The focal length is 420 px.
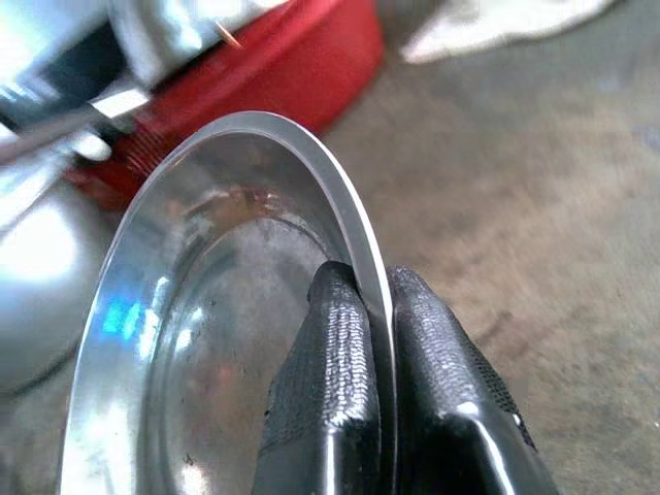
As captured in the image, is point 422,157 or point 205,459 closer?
point 205,459

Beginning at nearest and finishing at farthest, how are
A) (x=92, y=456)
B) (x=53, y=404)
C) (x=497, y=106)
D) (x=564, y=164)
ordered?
1. (x=92, y=456)
2. (x=564, y=164)
3. (x=497, y=106)
4. (x=53, y=404)

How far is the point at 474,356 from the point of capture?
0.07 metres

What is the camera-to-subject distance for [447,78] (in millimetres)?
349

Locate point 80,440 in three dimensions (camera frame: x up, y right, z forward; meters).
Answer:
(-0.084, -0.105, 0.174)

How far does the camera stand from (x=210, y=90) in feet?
1.07

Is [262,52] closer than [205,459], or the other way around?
[205,459]

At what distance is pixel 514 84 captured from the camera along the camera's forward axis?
287 millimetres

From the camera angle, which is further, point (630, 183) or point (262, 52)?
point (262, 52)

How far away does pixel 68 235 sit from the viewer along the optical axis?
35.1 cm

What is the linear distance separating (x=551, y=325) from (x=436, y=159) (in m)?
0.15

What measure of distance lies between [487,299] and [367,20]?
0.27 m

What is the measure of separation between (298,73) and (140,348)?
23.4 cm

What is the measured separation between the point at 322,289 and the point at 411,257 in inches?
6.08

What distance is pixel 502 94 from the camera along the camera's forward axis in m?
0.29

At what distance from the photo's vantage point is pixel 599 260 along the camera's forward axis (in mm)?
165

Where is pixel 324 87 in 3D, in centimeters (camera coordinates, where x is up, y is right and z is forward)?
(12.8, -0.5, 34.5)

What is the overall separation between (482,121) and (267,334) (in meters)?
0.21

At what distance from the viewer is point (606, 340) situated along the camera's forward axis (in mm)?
144

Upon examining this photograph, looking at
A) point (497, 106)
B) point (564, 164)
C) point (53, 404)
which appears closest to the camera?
point (564, 164)

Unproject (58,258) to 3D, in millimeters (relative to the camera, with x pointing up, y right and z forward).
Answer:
(-14, -226, 342)

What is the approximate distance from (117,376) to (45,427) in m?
0.20

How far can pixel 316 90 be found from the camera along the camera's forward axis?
342 mm
